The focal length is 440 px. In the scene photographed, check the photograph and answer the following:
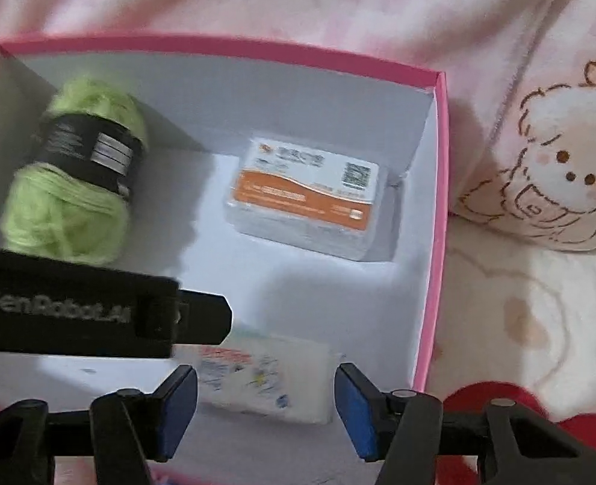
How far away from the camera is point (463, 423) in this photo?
0.278ft

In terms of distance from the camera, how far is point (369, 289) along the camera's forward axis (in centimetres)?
26.9

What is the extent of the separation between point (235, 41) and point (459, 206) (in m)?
0.17

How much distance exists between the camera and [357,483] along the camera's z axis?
0.697 ft

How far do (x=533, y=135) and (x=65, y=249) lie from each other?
0.27 m

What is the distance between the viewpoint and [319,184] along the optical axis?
26.3 cm

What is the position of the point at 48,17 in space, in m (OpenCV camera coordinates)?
(-0.165, -0.157, 0.241)

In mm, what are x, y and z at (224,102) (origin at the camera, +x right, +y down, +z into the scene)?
(-43, -86, 260)

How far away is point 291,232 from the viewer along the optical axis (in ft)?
0.88

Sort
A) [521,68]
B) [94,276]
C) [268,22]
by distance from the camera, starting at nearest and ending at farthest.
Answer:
[94,276] < [521,68] < [268,22]

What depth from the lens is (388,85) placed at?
220 millimetres

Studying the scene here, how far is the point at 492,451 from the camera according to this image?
68 millimetres

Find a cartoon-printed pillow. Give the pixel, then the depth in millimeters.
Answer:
(571,158), 226 millimeters

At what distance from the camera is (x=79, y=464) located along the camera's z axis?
19.7 centimetres

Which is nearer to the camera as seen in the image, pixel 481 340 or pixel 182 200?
pixel 481 340

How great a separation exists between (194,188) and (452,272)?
0.593 feet

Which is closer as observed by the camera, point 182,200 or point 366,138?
point 366,138

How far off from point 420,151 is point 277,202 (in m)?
0.09
